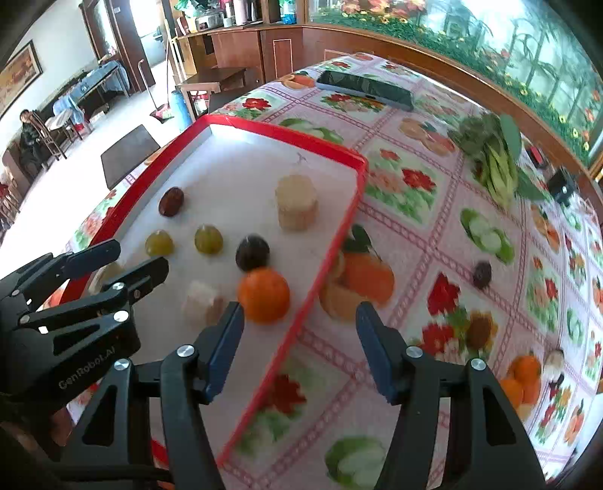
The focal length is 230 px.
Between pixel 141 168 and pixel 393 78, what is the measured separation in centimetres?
47.8

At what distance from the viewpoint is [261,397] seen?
0.11 m

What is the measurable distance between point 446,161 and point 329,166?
164mm

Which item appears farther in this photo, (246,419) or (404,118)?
(404,118)

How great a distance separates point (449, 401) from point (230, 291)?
197 millimetres

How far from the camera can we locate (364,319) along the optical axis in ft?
0.34

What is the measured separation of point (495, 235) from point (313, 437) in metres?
0.26

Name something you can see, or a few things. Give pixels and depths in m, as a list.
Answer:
- counter (415, 241): 0.190 m
- dark date (482, 274): 0.158 m

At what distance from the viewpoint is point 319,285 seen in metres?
0.14

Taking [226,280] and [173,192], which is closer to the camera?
[226,280]

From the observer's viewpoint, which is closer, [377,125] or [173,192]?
[173,192]

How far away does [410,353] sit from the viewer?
7.2cm

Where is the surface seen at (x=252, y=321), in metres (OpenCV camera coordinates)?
(-0.033, 0.052, 0.158)

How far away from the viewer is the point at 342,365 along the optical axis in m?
0.15

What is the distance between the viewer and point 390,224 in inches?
7.79

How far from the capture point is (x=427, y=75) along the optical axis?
73.4 centimetres

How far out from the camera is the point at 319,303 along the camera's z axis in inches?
6.63

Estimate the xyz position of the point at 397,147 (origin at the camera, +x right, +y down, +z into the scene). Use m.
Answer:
(0.121, -0.125, 0.248)
